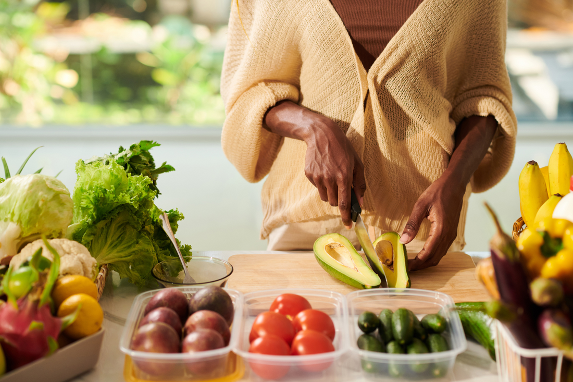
Operator: What is the longest dimension of the glass bowl (cm)?
Robot: 15.2 centimetres
Operator: Which is closer: the clear plastic container at (406, 360), the green lettuce at (121, 220)?
Robot: The clear plastic container
Operator: Can you tell whether the clear plastic container at (406, 360) is broader than 11 centimetres?
Robot: Yes
Operator: Okay, the glass bowl versus the purple eggplant at (514, 285): which one's closer to the camera?
Robot: The purple eggplant
